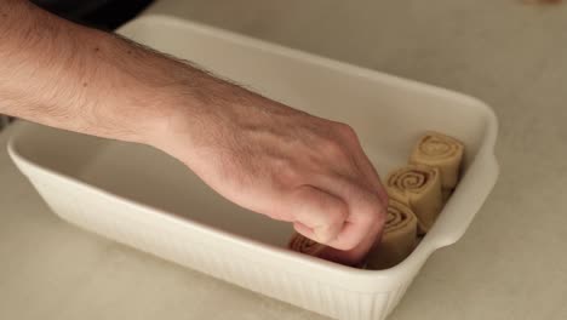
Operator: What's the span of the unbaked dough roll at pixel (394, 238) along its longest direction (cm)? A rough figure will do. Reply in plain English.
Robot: Maybe 5 cm.
